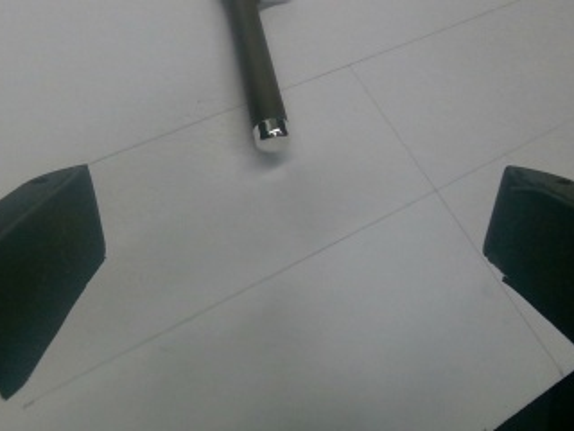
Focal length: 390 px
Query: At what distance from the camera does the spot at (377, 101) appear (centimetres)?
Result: 23.0
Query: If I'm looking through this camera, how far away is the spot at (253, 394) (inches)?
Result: 6.6
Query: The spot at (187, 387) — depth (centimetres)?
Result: 16.4
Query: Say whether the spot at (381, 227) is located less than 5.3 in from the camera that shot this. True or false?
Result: false
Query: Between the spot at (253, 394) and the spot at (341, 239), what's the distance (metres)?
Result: 0.083
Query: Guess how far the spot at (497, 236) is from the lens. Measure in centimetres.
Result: 8.6
